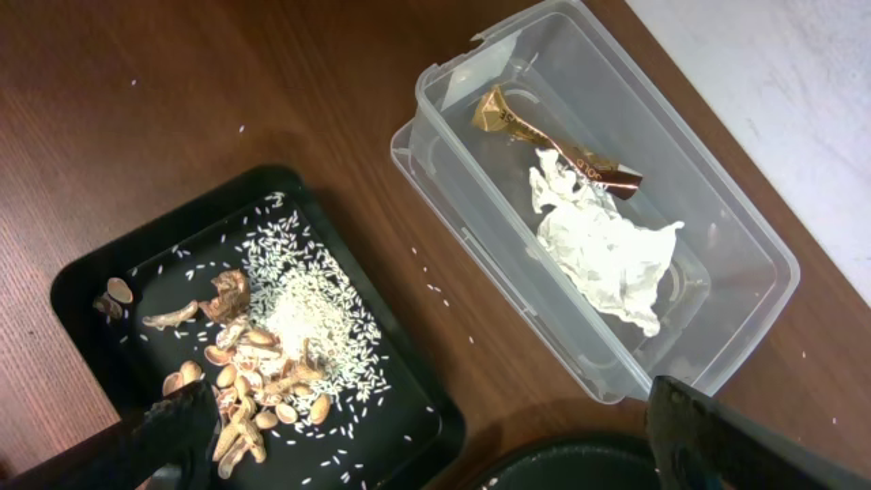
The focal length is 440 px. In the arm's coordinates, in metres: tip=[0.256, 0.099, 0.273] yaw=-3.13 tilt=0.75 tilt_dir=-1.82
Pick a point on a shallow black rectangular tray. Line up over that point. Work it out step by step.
Shallow black rectangular tray: pixel (131, 365)
Going straight down, the gripper lands at: (352, 376)
Gap right in the image ≈ -0.163 m
Gap up in the image ≈ 0.006 m
Image right, in the arm's axes = (cos(yaw), sin(yaw)) = (cos(-3.13), sin(-3.13)) = (-1.000, -0.012)
Image up, in the arm's axes = (-sin(yaw), cos(yaw)) = (0.012, -1.000)
Move = gap right × image right + gap up × image up = -0.163 × (-1.000, -0.012) + 0.006 × (0.012, -1.000) = (0.163, -0.004) m
Target = tip + move = (0.256, 0.099) + (0.163, -0.004) = (0.419, 0.095) m
Length of the move = √(0.163² + (-0.004)²) = 0.163 m
Lined up before the move (within 0.02 m)? 0.163 ≥ 0.02, so no
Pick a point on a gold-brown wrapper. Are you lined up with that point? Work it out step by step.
Gold-brown wrapper: pixel (494, 117)
Going straight down, the gripper lands at: (352, 376)
Gap right in the image ≈ 0.119 m
Gap up in the image ≈ 0.241 m
Image right, in the arm's axes = (cos(yaw), sin(yaw)) = (cos(-3.13), sin(-3.13)) = (-1.000, -0.012)
Image up, in the arm's axes = (-sin(yaw), cos(yaw)) = (0.012, -1.000)
Move = gap right × image right + gap up × image up = 0.119 × (-1.000, -0.012) + 0.241 × (0.012, -1.000) = (-0.116, -0.242) m
Target = tip + move = (0.256, 0.099) + (-0.116, -0.242) = (0.140, -0.143) m
Length of the move = √((-0.116)² + (-0.242)²) = 0.268 m
Lined up (within 0.02 m)? 0.268 ≥ 0.02, so no
